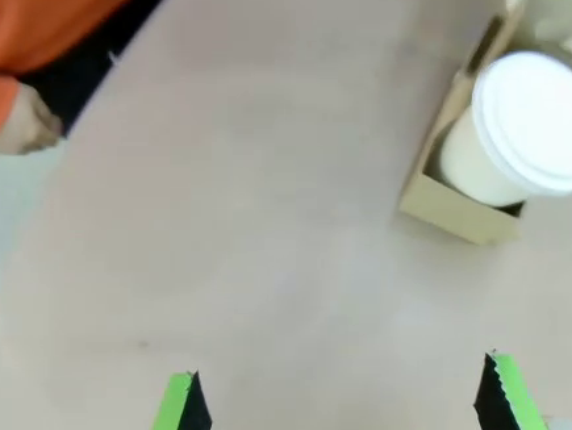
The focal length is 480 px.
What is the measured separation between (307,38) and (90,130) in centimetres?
23.7

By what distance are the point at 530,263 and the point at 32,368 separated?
18.78 inches

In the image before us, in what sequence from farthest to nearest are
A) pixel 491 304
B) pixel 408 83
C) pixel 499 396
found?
pixel 408 83
pixel 491 304
pixel 499 396

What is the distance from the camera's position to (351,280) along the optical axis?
399 millimetres

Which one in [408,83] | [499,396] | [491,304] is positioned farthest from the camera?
[408,83]

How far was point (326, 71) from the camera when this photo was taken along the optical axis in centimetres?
45.4

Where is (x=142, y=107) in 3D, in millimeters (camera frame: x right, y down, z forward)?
(-143, -109, 455)

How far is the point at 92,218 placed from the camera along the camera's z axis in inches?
16.84

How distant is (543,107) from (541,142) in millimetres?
23

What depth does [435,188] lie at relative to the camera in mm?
336

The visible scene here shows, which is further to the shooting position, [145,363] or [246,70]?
[246,70]

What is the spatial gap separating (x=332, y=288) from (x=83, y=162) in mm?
270

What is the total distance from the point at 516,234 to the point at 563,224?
0.339 ft

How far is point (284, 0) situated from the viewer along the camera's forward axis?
0.481 m

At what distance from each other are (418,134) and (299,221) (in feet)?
0.459

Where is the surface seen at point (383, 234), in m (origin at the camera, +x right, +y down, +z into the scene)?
(0.084, 0.017, 0.409)

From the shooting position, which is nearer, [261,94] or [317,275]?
[317,275]

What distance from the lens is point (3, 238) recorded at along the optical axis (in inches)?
55.76

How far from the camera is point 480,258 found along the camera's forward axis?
1.306ft

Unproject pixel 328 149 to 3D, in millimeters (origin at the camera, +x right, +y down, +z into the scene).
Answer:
(38, -60, 432)

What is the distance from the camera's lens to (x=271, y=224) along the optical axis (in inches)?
16.40

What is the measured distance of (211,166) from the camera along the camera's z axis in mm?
434

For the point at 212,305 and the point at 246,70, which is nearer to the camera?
the point at 212,305
